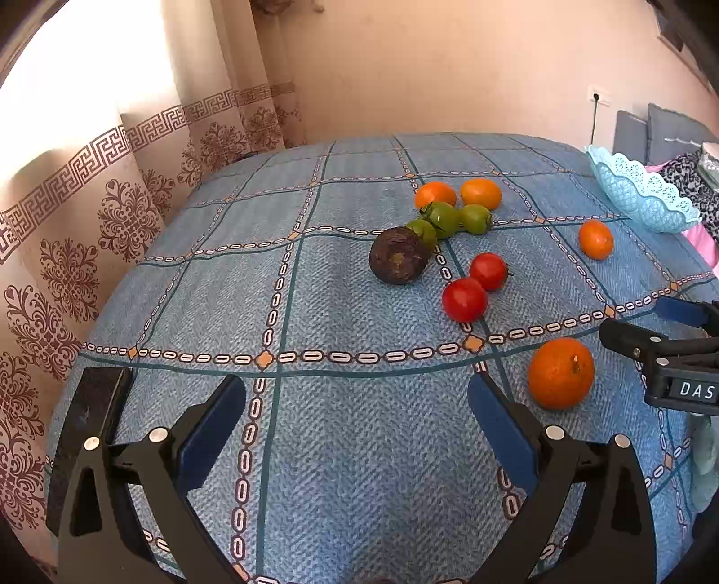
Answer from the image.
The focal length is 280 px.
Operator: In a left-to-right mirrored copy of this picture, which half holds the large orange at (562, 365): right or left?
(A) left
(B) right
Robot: A
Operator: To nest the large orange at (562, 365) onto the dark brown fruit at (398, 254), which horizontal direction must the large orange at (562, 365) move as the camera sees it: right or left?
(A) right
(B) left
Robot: B
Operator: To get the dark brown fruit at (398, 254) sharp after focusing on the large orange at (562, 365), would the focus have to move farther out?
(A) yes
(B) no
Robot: A
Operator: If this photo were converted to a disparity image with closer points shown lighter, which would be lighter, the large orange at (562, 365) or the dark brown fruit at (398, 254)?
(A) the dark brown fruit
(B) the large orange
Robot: B
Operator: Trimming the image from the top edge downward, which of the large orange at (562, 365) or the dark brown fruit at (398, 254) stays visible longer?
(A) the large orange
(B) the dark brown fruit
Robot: A
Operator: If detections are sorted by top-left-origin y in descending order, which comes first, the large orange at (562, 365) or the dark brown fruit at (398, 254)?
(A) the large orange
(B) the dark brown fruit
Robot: A
